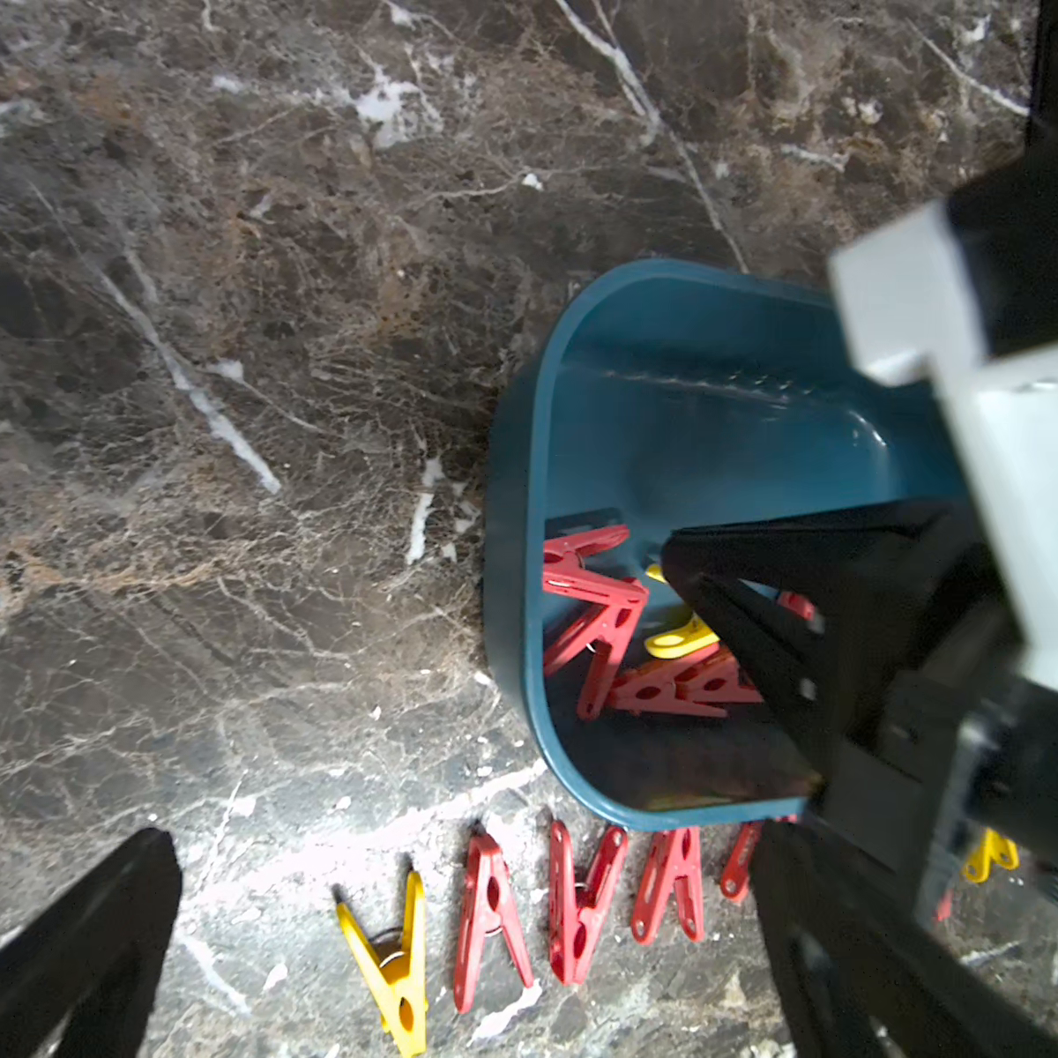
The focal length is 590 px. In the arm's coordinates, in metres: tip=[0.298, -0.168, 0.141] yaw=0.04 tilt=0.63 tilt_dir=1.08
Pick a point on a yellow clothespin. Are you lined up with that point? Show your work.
Yellow clothespin: at (393, 975)
Spot straight below the gripper: (336, 686)
Offset right in the image ≈ 0.020 m
Offset up in the image ≈ -0.095 m
Image right, in the arm's axes = (cos(yaw), sin(yaw)) = (cos(0.04), sin(0.04)) = (0.999, 0.040)
Image up, in the arm's axes = (-sin(yaw), cos(yaw)) = (-0.040, 0.999)
Move = offset right × image right + offset up × image up = 0.020 × (0.999, 0.040) + (-0.095) × (-0.040, 0.999) = (0.024, -0.094) m
Target = tip + move = (0.298, -0.168) + (0.024, -0.094) = (0.322, -0.262) m
Length of the move = √(0.024² + (-0.094)²) = 0.097 m
Lined up (within 0.02 m)? 0.097 ≥ 0.02, so no
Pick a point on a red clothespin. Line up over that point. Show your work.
Red clothespin: at (575, 920)
Spot straight below the gripper: (336, 686)
Offset right in the image ≈ 0.092 m
Offset up in the image ≈ -0.089 m
Image right, in the arm's axes = (cos(yaw), sin(yaw)) = (cos(0.04), sin(0.04)) = (0.999, 0.040)
Image up, in the arm's axes = (-sin(yaw), cos(yaw)) = (-0.040, 0.999)
Move = offset right × image right + offset up × image up = 0.092 × (0.999, 0.040) + (-0.089) × (-0.040, 0.999) = (0.095, -0.085) m
Target = tip + move = (0.298, -0.168) + (0.095, -0.085) = (0.393, -0.253) m
Length of the move = √(0.095² + (-0.085)²) = 0.127 m
Lined up to begin with (within 0.02 m)? 0.127 ≥ 0.02, so no
